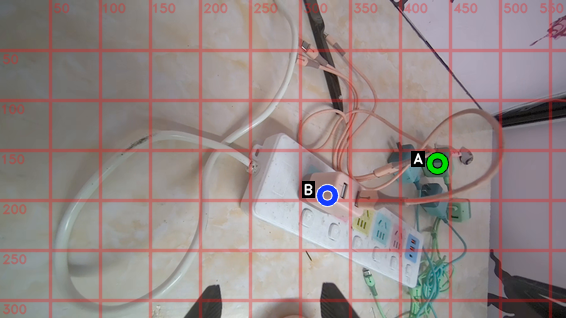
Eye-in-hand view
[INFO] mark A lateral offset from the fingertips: 299 mm to the right
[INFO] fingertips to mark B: 96 mm
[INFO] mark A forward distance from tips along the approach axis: 280 mm
